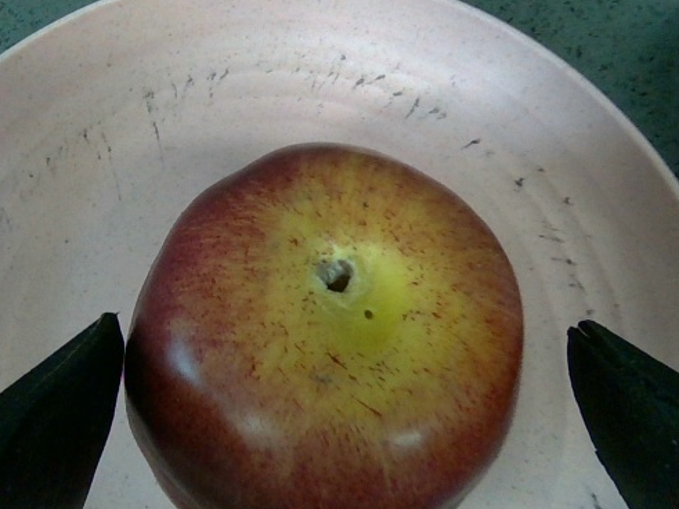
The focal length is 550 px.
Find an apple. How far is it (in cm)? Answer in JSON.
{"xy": [324, 347], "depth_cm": 8.1}
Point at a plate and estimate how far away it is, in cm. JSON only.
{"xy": [20, 216], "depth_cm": 16.6}
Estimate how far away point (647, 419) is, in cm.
8.0
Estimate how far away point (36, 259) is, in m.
0.163
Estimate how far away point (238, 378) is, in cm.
8.1
